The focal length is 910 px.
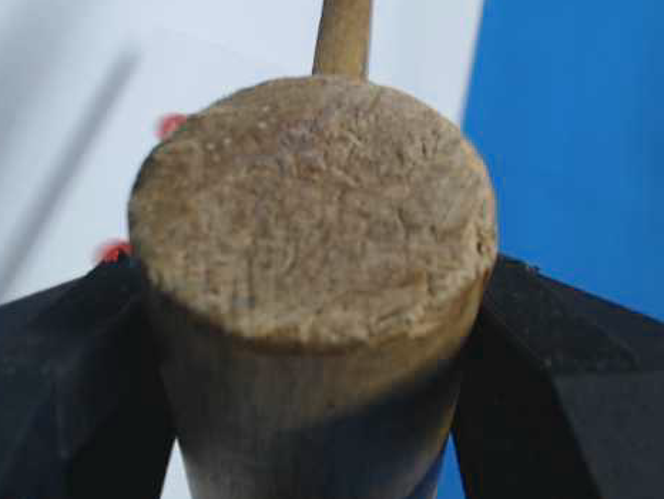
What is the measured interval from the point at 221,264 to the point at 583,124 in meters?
0.373

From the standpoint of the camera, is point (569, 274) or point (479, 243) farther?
point (569, 274)

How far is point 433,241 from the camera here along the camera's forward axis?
9.0 cm

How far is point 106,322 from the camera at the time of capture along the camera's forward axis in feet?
0.356

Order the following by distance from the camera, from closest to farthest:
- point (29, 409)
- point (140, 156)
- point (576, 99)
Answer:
point (29, 409), point (140, 156), point (576, 99)

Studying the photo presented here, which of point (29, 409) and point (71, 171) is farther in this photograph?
point (71, 171)

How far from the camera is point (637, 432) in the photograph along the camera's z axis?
8.8cm

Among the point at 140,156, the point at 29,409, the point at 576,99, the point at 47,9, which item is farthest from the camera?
the point at 576,99

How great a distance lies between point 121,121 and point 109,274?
0.709 ft

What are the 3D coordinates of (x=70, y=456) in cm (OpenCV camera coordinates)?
(-2.8, 2.2, 9.7)

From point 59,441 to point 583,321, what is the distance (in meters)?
0.061

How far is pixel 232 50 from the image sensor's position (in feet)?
1.228

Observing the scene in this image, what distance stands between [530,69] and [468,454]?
34.1 cm

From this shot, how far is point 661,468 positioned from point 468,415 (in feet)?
0.165

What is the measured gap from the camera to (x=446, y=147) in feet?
0.327

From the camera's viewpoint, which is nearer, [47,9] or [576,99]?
[47,9]

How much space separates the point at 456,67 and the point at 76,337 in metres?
0.341

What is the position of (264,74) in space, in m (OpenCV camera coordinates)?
(-0.028, -0.072, 0.374)

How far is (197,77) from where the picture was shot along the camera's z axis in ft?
1.168

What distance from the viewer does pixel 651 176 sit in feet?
1.401

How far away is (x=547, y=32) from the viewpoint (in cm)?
45.9

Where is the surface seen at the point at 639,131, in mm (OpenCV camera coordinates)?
(148, -57, 439)

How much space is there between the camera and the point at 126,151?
1.076ft
